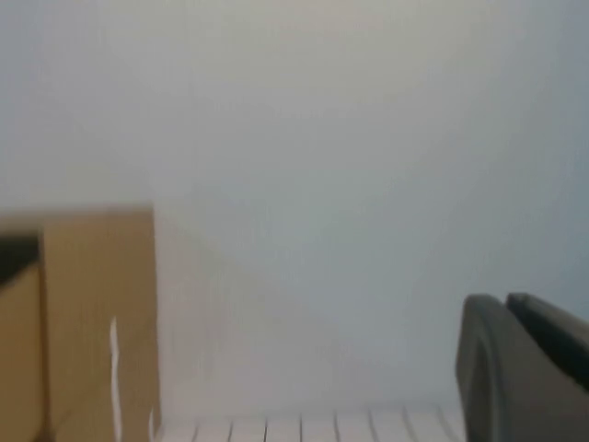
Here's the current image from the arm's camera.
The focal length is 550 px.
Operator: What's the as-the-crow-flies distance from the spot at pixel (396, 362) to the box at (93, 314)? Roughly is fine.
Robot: About 0.42 m
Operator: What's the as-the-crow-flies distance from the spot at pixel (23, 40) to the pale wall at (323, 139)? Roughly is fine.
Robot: About 0.41 m
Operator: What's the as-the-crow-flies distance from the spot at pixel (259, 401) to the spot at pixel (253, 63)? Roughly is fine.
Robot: About 0.46 m
